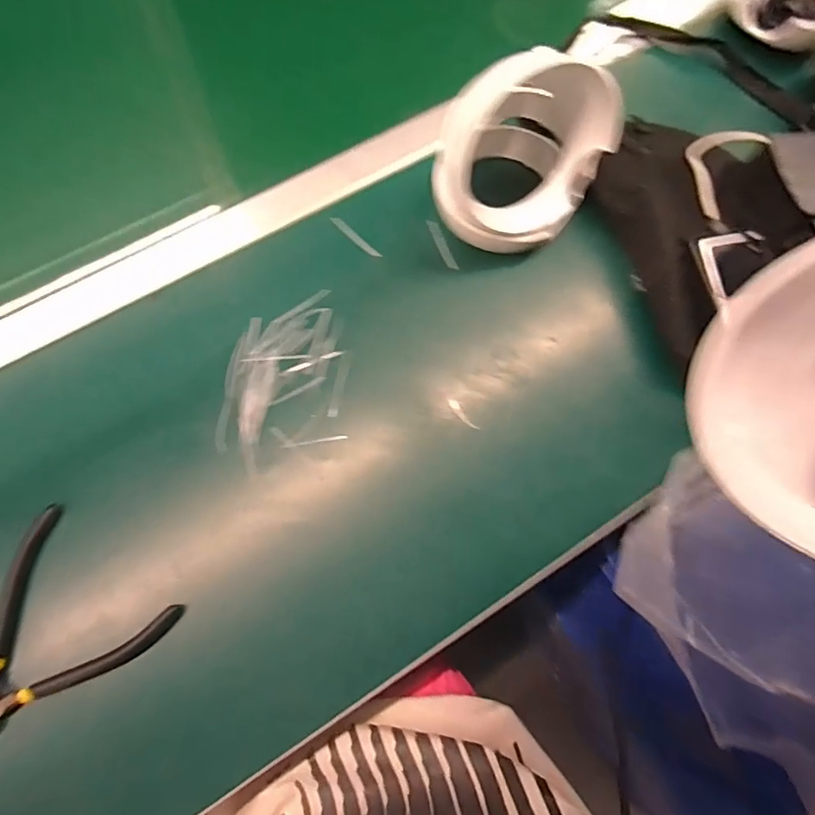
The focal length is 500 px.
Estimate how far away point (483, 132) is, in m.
0.340
